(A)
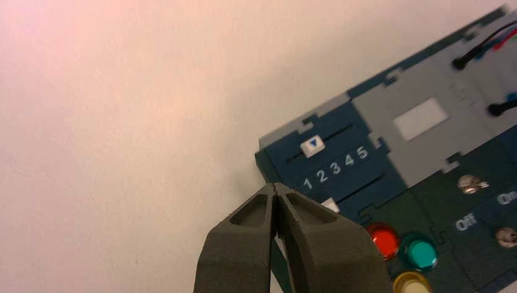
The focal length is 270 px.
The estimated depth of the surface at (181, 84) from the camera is fourteen inches.
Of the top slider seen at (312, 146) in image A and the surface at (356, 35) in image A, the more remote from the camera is the surface at (356, 35) in image A.
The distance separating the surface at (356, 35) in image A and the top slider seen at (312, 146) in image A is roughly nine inches.
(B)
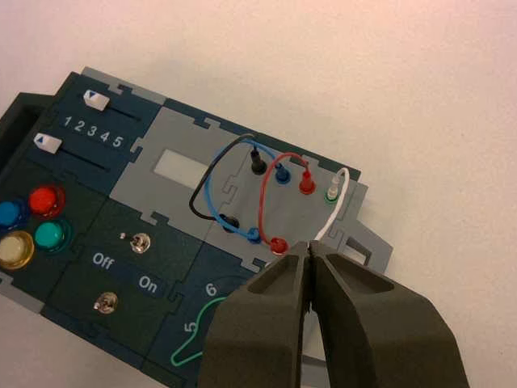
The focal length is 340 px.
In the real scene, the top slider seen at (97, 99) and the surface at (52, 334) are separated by ten inches, point to point.
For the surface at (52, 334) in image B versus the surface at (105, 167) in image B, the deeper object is the surface at (52, 334) in image B.
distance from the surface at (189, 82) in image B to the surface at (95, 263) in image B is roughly ten inches
